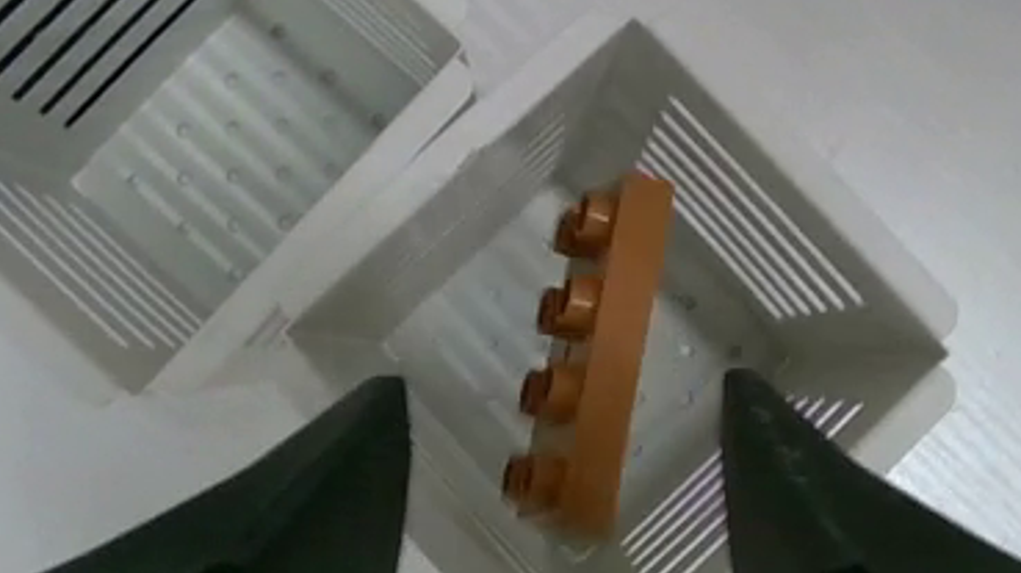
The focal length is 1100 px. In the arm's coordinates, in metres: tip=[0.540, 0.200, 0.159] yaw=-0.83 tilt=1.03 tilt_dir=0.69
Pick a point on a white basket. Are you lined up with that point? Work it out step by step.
White basket: pixel (145, 53)
Where the gripper would land, going straight down: (541, 408)
Error right in the picture ≈ -0.093 m
Error up in the picture ≈ 0.081 m
Picture right, in the arm's axes = (cos(yaw), sin(yaw)) = (cos(-0.83), sin(-0.83)) = (0.675, -0.738)
Picture up, in the arm's axes = (-sin(yaw), cos(yaw)) = (0.738, 0.675)
Move = error right × picture right + error up × picture up = -0.093 × (0.675, -0.738) + 0.081 × (0.738, 0.675) = (-0.003, 0.123) m
New position = tip + move = (0.540, 0.200) + (-0.003, 0.123) = (0.537, 0.323) m
Distance to move = √((-0.003)² + 0.123²) = 0.123 m
Lined up (within 0.02 m)? 0.123 ≥ 0.02, so no
